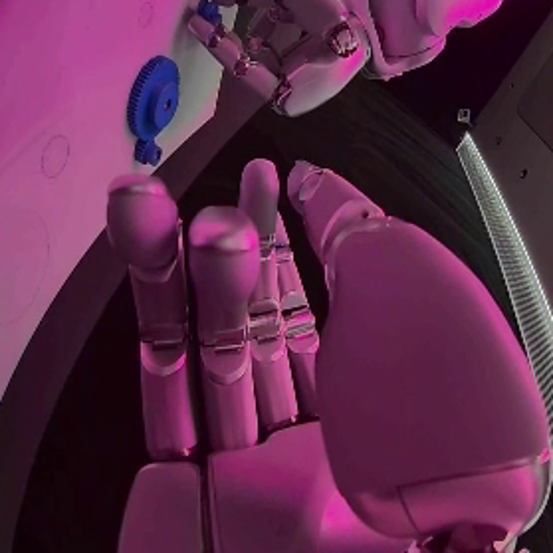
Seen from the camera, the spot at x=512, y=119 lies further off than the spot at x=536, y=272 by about 1.5 feet.
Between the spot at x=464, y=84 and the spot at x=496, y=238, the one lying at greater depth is the spot at x=464, y=84.
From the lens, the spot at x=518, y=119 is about 5.1 feet away.
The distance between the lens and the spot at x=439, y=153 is 6.5 feet.
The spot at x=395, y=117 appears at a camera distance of 6.2 feet.
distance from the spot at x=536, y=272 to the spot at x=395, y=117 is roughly 4.8 feet
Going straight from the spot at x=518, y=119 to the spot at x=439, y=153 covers 2.8 feet.
